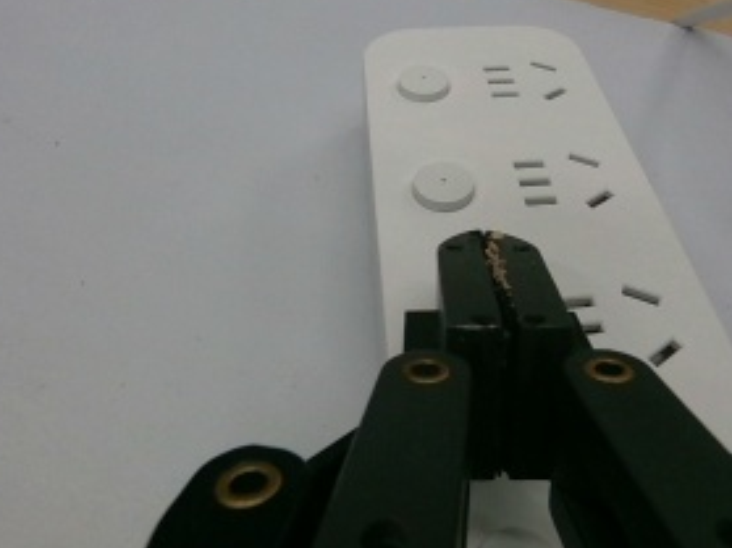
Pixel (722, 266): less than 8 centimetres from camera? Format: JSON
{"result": false}
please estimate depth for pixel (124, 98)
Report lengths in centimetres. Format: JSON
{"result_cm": 22.0}
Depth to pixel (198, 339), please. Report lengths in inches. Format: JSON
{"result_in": 5.7}
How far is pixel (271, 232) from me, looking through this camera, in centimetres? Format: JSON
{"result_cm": 16.9}
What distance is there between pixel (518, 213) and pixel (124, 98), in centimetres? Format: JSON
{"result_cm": 16.4}
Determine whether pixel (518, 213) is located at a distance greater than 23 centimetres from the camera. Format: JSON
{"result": false}
